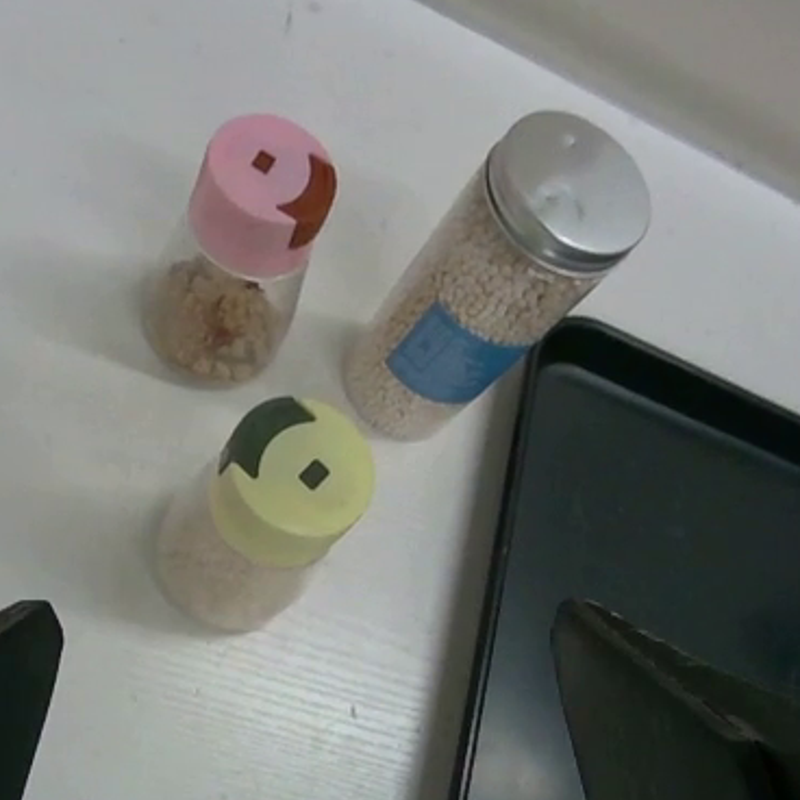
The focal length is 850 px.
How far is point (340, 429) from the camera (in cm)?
26.9
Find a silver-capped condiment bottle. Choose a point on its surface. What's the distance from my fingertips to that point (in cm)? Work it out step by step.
Where the fingertips would meet: pixel (302, 622), depth ≈ 14.9 cm
Silver-capped condiment bottle: pixel (551, 211), depth ≈ 27.1 cm
Ahead = object depth − fingertip depth = 27.1 − 14.9 = 12.2 cm
Right of the fingertips ≈ 7.6 cm
Down from the fingertips ≈ -11.8 cm
Straight-line distance = √(ahead² + right² + down²) = √(12.2² + 7.6² + (-11.8)²) = 18.6 cm
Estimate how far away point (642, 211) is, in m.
0.283
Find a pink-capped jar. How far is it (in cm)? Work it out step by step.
Position in the image: (222, 292)
Edge pixels: (183, 223), (302, 276)
Size in pixels = √((302 − 183)² + (276 − 223)²) = 130 px
Physical size ≈ 4.7 cm
Distance from the camera = focal length × physical size ÷ size in pixels = 850 × 4.7 ÷ 130 = 30.7 cm
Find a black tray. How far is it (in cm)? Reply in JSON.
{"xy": [672, 498], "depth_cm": 44.7}
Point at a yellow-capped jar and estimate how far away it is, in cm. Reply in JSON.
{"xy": [261, 516], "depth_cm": 25.2}
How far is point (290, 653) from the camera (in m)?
0.353
